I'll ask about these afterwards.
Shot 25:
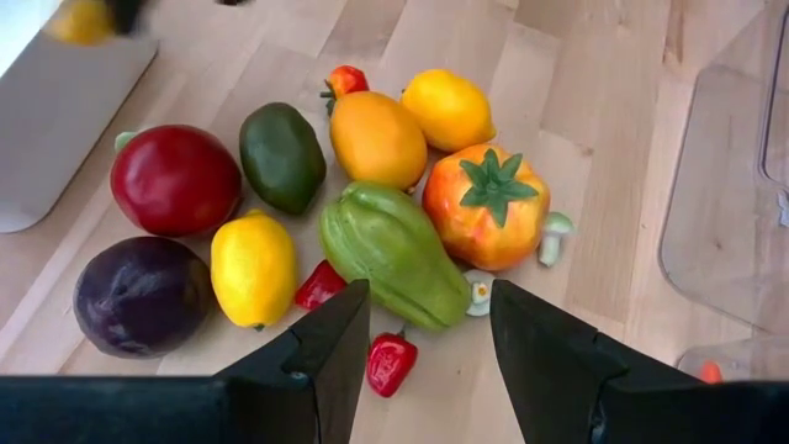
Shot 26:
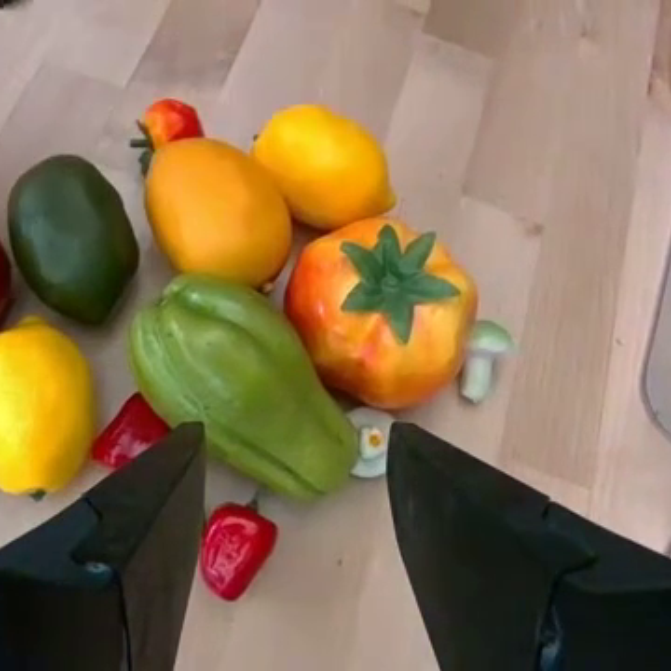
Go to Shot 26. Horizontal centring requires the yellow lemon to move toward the right.
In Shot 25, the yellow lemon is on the left.
